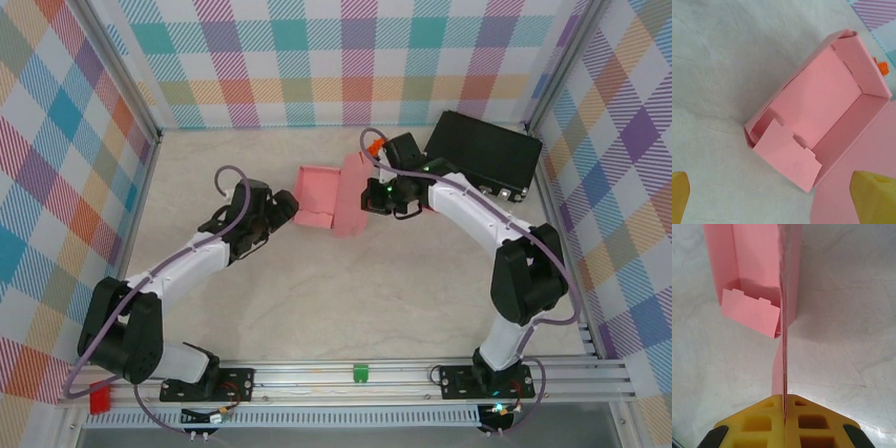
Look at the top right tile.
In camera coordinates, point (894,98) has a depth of 50.0 centimetres.
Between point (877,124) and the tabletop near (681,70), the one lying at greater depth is point (877,124).
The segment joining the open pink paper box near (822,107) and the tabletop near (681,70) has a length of 17.2 centimetres.
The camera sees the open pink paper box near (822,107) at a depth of 24.8 centimetres.
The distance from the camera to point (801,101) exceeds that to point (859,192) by 14.4 centimetres.
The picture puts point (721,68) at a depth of 20.2 centimetres.
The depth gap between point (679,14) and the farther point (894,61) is 35.0 centimetres.
